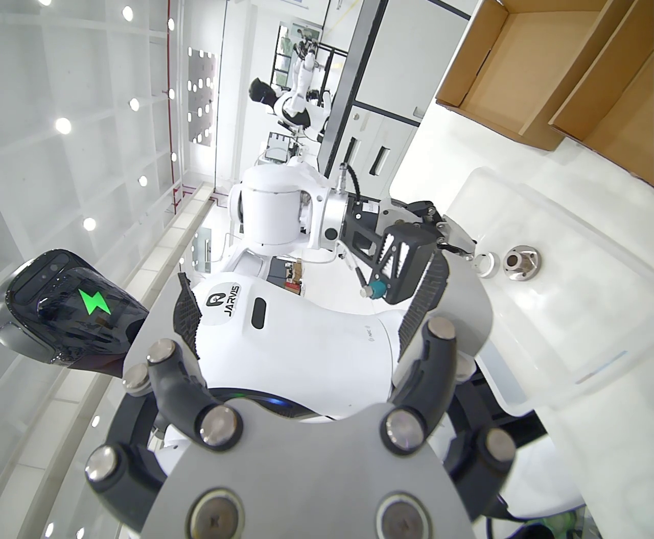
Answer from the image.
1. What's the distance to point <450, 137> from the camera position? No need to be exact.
Around 2 feet.
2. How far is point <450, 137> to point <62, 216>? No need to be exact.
Around 15 feet.
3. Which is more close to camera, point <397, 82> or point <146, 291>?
Point <397, 82>.
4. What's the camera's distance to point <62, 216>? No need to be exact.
Around 10 feet.
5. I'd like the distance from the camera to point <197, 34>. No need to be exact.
Around 14 feet.
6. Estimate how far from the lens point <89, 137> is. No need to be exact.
Around 11 feet.
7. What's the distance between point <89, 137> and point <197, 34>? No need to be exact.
Around 9 feet.
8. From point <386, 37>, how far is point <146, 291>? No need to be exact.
Around 17 feet.
